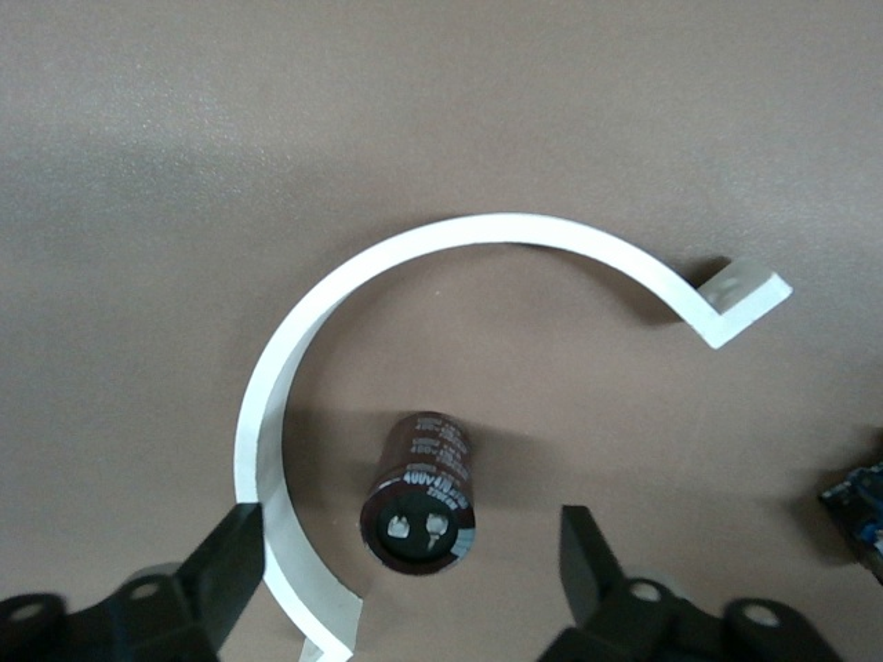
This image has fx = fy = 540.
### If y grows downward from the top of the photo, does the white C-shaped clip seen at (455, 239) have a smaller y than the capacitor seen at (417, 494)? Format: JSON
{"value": "yes"}

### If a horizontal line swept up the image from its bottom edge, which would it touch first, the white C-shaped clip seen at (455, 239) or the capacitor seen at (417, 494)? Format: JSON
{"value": "the capacitor"}

